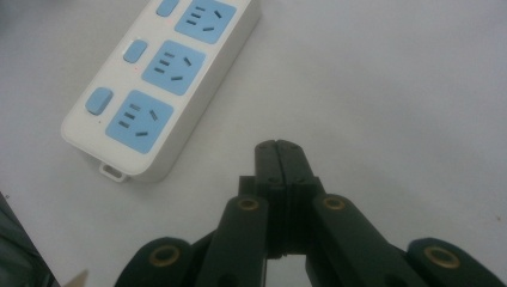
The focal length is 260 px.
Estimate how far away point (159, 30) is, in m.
0.181
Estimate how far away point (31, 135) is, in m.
0.198
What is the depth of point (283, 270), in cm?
15.8
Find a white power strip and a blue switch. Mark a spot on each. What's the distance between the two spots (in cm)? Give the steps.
White power strip: pixel (138, 110), depth ≈ 16.4 cm
Blue switch: pixel (97, 102), depth ≈ 16.5 cm
Difference in the image plane ≈ 2.7 cm
Depth difference = 16.5 - 16.4 = 0.1 cm
Straight-line distance = √(difference in the image plane² + depth difference²) = √(2.7² + 0.1²) = 2.7 cm
